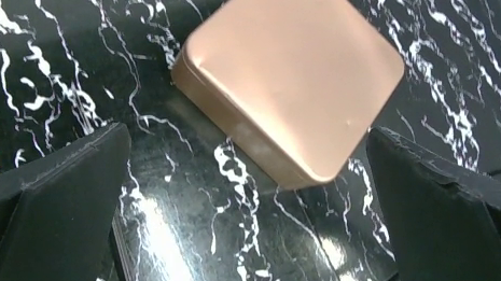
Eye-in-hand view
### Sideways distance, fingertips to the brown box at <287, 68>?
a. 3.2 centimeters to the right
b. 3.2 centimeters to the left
a

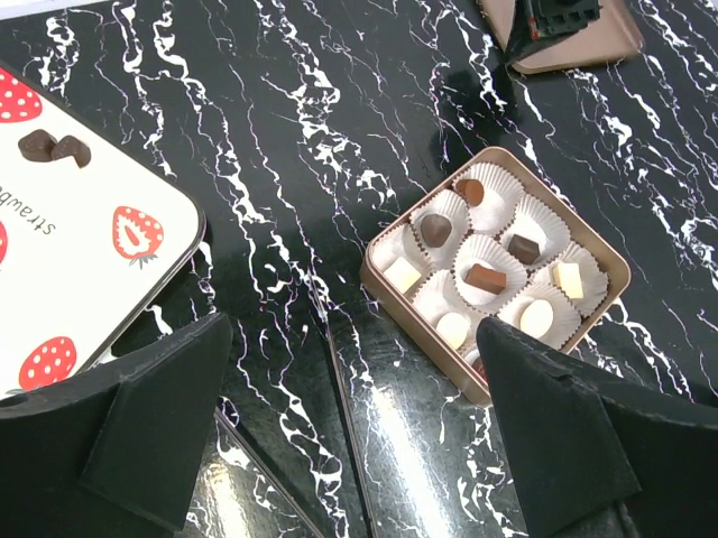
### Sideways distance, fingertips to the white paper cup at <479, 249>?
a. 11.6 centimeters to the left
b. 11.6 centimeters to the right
b

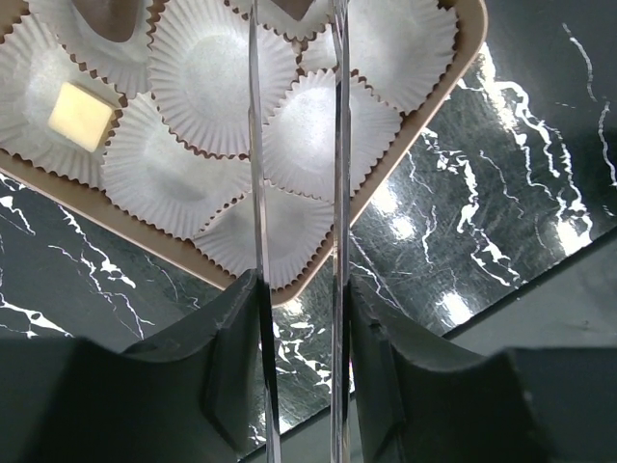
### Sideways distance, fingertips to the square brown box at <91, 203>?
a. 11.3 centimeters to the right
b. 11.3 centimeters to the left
b

